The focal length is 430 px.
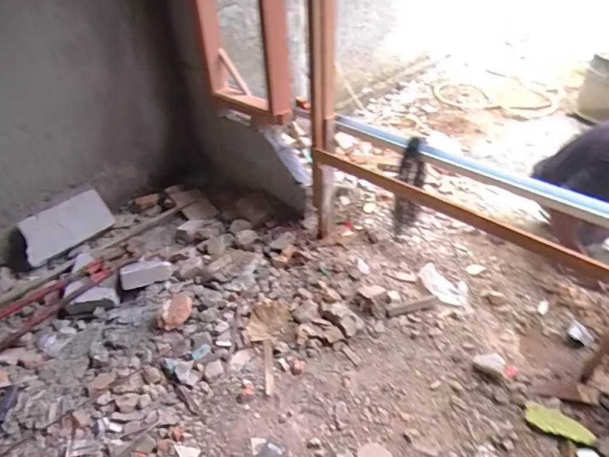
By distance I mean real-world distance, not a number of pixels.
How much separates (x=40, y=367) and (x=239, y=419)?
77.5cm

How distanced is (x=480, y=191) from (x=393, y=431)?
1.34 metres

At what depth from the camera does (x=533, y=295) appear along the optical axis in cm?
163.9

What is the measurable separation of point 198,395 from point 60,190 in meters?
1.22

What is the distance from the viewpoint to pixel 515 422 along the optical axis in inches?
50.42

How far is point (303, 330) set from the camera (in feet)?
5.11

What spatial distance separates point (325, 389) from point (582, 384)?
824 millimetres

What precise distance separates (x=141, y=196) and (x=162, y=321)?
2.894ft

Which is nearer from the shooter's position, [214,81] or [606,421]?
[606,421]

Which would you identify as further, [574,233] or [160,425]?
[574,233]

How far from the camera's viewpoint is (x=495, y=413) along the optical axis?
4.312ft

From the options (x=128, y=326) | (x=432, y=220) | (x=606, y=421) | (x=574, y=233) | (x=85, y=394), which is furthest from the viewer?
(x=432, y=220)

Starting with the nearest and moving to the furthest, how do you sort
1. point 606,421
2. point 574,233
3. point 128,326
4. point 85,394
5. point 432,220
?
point 606,421 → point 85,394 → point 128,326 → point 574,233 → point 432,220

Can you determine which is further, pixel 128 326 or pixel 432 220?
pixel 432 220

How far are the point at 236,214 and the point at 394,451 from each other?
1.20m

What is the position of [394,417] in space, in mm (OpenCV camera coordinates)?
(281, 588, 1323)

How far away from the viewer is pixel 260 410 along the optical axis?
136.6cm

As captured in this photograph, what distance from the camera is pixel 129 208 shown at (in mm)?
2187

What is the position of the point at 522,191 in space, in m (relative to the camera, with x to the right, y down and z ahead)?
(0.736, -0.125, 1.437)

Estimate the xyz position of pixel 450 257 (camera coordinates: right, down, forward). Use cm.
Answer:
(62.6, 12.5, 182.7)

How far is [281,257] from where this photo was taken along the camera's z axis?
71.34 inches

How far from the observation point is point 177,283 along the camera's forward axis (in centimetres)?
174.1

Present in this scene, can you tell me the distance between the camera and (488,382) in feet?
4.58
